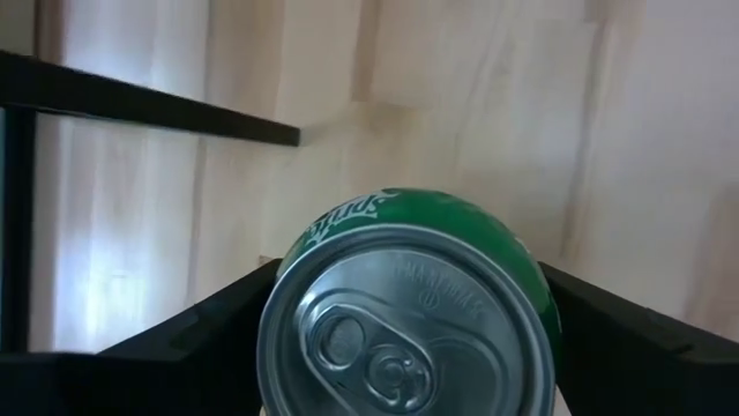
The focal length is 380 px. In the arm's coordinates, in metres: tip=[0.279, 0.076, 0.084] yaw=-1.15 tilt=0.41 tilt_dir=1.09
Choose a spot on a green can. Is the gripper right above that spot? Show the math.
Green can: at (410, 312)
Spot straight below the gripper: (407, 276)
Error right in the picture ~ 0.007 m
Error up in the picture ~ 0.000 m
Picture right, in the arm's axes = (cos(yaw), sin(yaw)) = (cos(-1.15), sin(-1.15)) = (0.408, -0.913)
Picture up, in the arm's axes = (-sin(yaw), cos(yaw)) = (0.913, 0.408)
Move = error right * picture right + error up * picture up = 0.007 * (0.408, -0.913) + 0.000 * (0.913, 0.408) = (0.003, -0.006) m
Goal = tip + move = (0.279, 0.076) + (0.003, -0.006) = (0.282, 0.070) m
Distance to move = sqrt(0.003**2 + (-0.006)**2) = 0.007 m
Lined up (within 0.02 m)? 0.007 < 0.02, so yes
